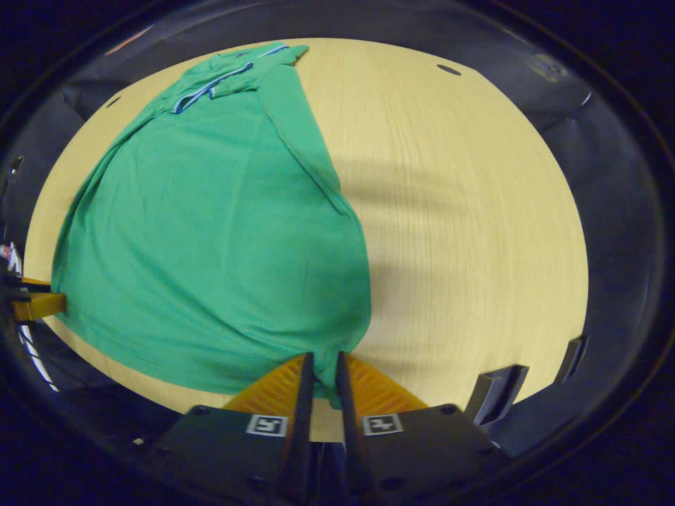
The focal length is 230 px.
- How far does the surface at (363, 310) sit from the surface at (188, 273)?
- about 12.5 cm
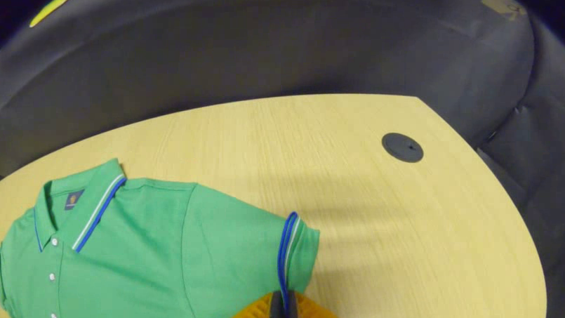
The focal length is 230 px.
- How far does the surface at (192, 261) sit from the surface at (327, 219)?
- about 11.2 cm
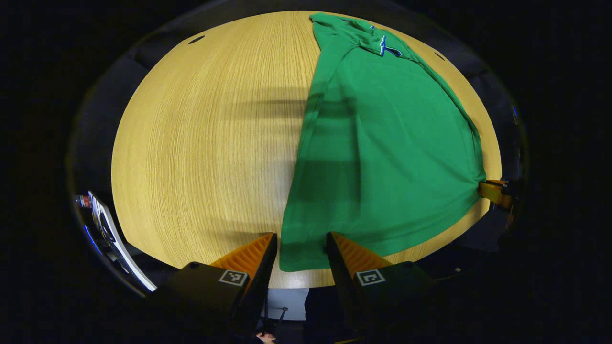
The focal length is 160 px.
- How far does the surface at (242, 77) sit from the surface at (265, 88)?
- about 4.4 cm
